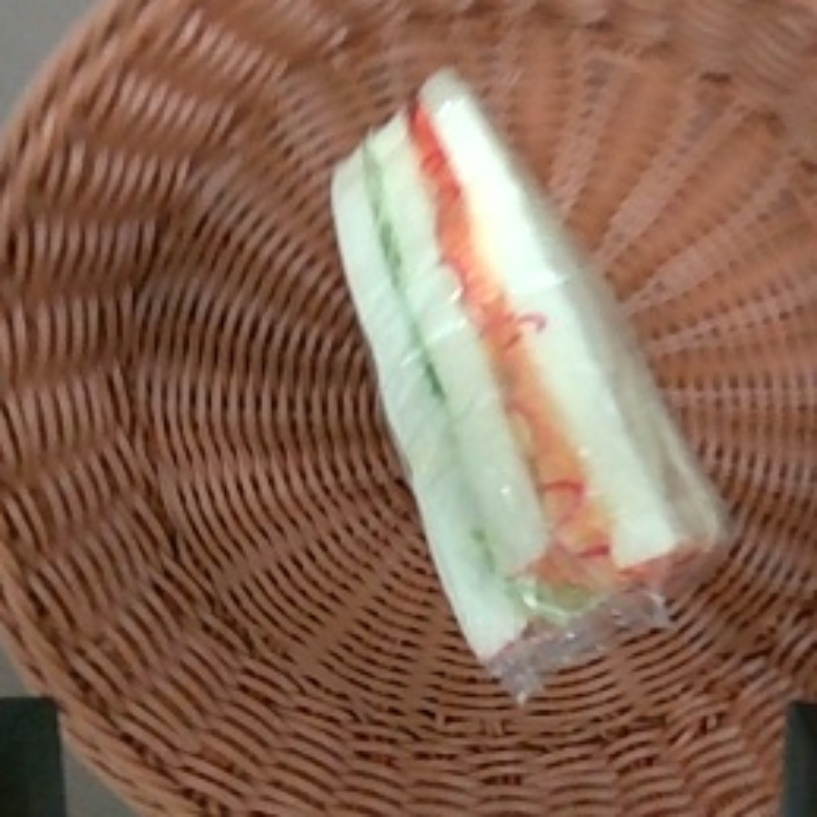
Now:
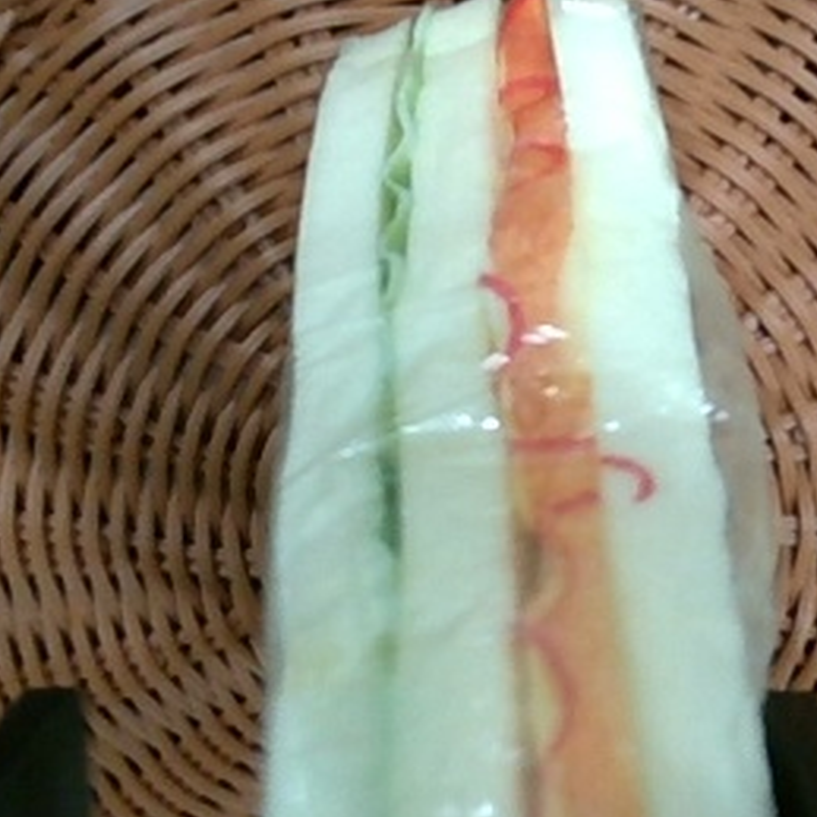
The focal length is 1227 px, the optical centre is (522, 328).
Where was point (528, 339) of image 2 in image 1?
[468, 279]
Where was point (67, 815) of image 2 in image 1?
on the gripper
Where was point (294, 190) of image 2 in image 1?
[337, 256]
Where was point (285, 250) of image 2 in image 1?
[344, 291]
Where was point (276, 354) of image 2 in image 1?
[361, 350]
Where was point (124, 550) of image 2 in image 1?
[319, 489]
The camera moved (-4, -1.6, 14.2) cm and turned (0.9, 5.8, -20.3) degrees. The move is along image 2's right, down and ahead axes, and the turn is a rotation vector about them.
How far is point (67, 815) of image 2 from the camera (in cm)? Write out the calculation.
In image 1: it moves with the camera, so can't triangulate
Depth by eye ≈ 14.4 cm
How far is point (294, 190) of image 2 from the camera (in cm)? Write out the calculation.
In image 1: (337, 256)
Lens distortion: small
Corrected for the turn = (337, 256) rotated by (-0.9, -5.8, 20.3) degrees = (245, 191)
Disparity in x = 245 - 294 = -49 px
Pixels from centre = 245 - 522 = -277 px
Depth = (focal length * move right - pixels from centre * move ahead) / disparity = (1227 * (-4) - (-277) * 14.2) / (-49) = (-4908 - (-3933.4)) / (-49) = -974.6 / (-49) = 19.9 cm
